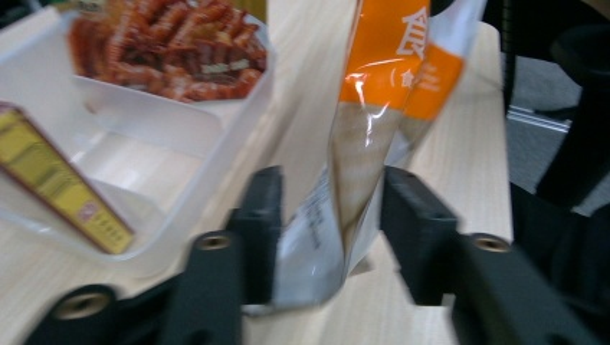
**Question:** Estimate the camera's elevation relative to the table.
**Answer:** 215 mm

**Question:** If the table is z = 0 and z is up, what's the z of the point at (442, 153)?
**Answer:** 0 mm

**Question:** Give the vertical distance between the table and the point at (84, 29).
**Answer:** 90 mm

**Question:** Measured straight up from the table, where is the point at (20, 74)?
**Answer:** 78 mm

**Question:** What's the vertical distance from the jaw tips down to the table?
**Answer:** 120 mm

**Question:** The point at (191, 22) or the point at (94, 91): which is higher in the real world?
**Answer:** the point at (191, 22)

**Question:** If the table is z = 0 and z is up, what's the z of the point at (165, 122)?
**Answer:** 38 mm

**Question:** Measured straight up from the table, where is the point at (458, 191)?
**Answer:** 0 mm

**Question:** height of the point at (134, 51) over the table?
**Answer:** 70 mm

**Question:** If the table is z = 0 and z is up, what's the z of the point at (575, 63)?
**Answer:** 51 mm

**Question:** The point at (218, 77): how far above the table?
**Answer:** 33 mm

